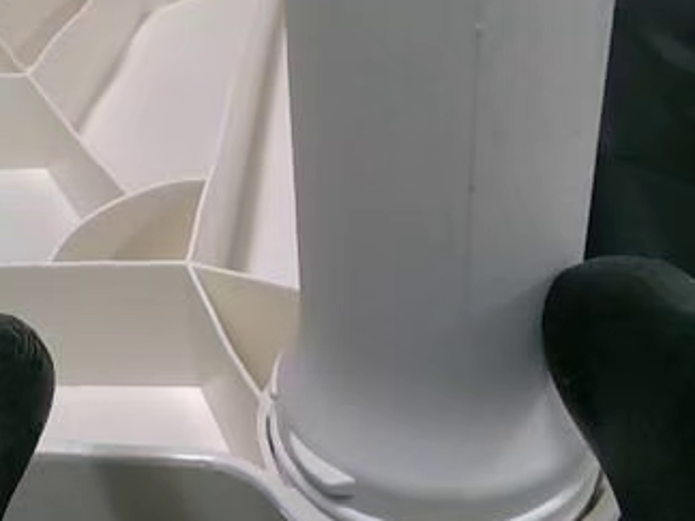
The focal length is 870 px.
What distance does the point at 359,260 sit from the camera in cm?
9.9

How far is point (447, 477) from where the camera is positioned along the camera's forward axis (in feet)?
0.353

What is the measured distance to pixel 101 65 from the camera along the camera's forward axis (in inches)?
12.45

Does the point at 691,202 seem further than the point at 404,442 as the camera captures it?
Yes

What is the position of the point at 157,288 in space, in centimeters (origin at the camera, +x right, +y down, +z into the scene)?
(-3.4, 0.5, 15.3)

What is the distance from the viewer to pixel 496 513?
109mm

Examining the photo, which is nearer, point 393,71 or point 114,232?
point 393,71

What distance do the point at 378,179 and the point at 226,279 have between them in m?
0.064

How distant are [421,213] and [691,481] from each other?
36mm

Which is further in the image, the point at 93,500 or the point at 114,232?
the point at 114,232

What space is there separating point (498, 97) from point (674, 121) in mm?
228

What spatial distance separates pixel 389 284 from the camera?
0.323 ft

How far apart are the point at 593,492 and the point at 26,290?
0.329 feet

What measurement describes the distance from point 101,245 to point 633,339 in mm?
121

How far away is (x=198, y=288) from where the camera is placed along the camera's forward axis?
152 millimetres

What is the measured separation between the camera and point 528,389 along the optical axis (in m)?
0.106

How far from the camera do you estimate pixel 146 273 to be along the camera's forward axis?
0.151 metres

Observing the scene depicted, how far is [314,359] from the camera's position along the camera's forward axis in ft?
0.366

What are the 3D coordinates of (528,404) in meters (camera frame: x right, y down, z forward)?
(0.021, 0.017, 0.107)

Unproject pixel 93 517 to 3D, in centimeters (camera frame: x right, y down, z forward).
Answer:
(-3.8, 3.9, 12.6)

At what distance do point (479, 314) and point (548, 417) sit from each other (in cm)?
1.9

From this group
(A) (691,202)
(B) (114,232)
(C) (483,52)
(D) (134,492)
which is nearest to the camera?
(C) (483,52)

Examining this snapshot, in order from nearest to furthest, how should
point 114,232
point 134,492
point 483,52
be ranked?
point 483,52, point 134,492, point 114,232
